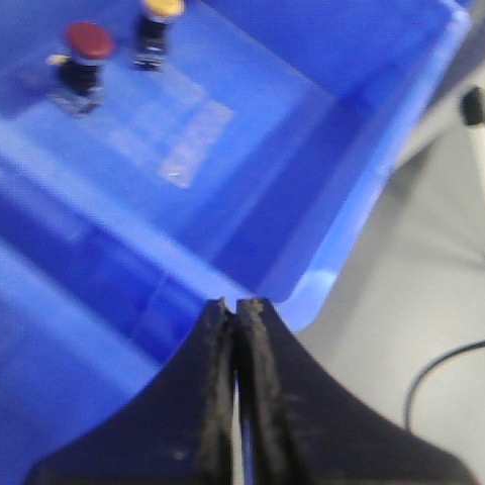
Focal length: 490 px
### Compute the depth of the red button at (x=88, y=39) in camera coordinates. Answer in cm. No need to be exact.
Close to 40 cm.

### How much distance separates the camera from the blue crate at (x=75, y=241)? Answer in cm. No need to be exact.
Depth: 24 cm.

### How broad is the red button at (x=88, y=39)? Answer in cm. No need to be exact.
I'd put it at 4 cm.

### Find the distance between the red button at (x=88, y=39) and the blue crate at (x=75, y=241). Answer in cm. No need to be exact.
Looks like 23 cm.

